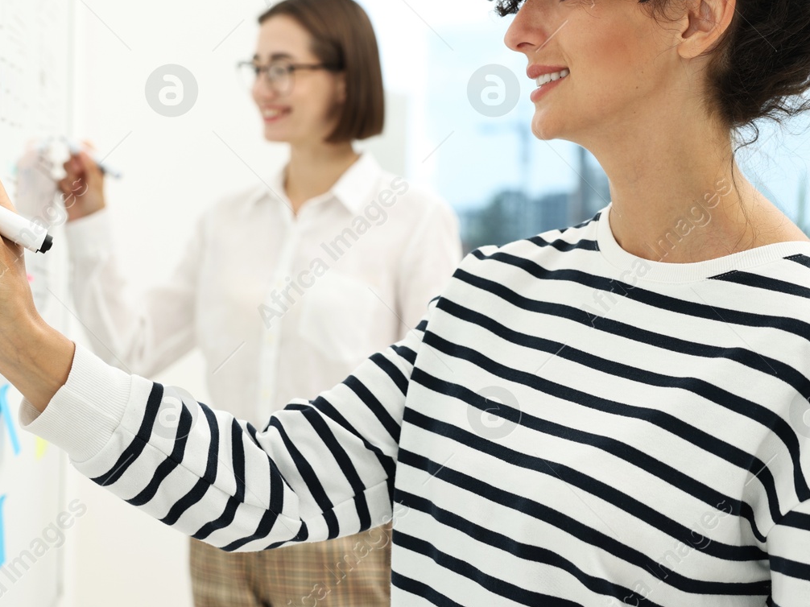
[request] distance the eyeglasses located at <274, 74> and the white blouse located at <274, 286>
Answer in m. Answer in a sentence.
[reply] In the real scene, the eyeglasses located at <274, 74> and the white blouse located at <274, 286> are separated by 0.27 m, point to point.
[request] Depth check: which is nearer the camera, the striped sleeve cuff located at <82, 408> or the white blouse located at <274, 286>? Answer in a sentence.
[reply] The nearer to the camera, of the striped sleeve cuff located at <82, 408> and the white blouse located at <274, 286>, is the striped sleeve cuff.
